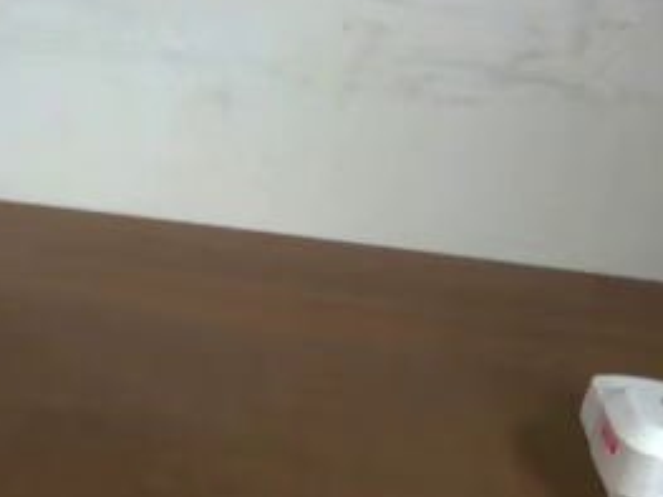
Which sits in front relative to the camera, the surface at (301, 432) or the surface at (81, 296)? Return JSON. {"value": "surface at (301, 432)"}
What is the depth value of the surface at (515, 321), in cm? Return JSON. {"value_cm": 55.2}
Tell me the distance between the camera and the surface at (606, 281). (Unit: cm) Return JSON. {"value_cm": 63.0}
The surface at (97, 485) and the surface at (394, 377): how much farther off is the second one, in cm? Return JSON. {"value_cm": 12.2}
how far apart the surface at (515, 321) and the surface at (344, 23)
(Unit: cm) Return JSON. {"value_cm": 22.6}
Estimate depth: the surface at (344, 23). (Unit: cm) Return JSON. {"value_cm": 57.1}
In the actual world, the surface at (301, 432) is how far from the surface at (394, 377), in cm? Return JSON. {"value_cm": 8.1}
